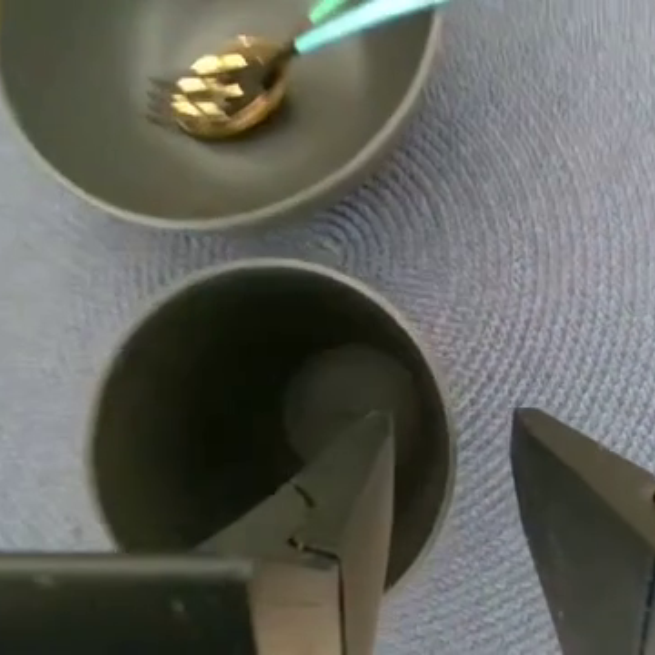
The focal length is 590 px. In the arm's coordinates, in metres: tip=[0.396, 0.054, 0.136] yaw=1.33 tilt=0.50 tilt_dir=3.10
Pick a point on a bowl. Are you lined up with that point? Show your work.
Bowl: pixel (82, 48)
Going straight down, the gripper lands at: (453, 420)
Error right in the picture ≈ -0.138 m
Error up in the picture ≈ 0.139 m
Picture right, in the arm's axes = (cos(yaw), sin(yaw)) = (cos(1.33), sin(1.33)) = (0.238, 0.971)
Picture up, in the arm's axes = (-sin(yaw), cos(yaw)) = (-0.971, 0.238)
Move = error right · picture right + error up · picture up = -0.138 · (0.238, 0.971) + 0.139 · (-0.971, 0.238) = (-0.168, -0.101) m
New position = tip + move = (0.396, 0.054) + (-0.168, -0.101) = (0.228, -0.047) m
Length of the move = √((-0.168)² + (-0.101)²) = 0.196 m
Lined up (within 0.02 m)? 0.196 ≥ 0.02, so no
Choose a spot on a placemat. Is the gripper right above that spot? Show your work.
Placemat: pixel (559, 226)
Going straight down, the gripper lands at: (453, 420)
Error right in the picture ≈ 0.045 m
Error up in the picture ≈ 0.081 m
Picture right, in the arm's axes = (cos(yaw), sin(yaw)) = (cos(1.33), sin(1.33)) = (0.238, 0.971)
Picture up, in the arm's axes = (-sin(yaw), cos(yaw)) = (-0.971, 0.238)
Move = error right · picture right + error up · picture up = 0.045 · (0.238, 0.971) + 0.081 · (-0.971, 0.238) = (-0.068, 0.063) m
New position = tip + move = (0.396, 0.054) + (-0.068, 0.063) = (0.328, 0.117) m
Length of the move = √((-0.068)² + 0.063²) = 0.093 m
Lined up (within 0.02 m)? 0.093 ≥ 0.02, so no
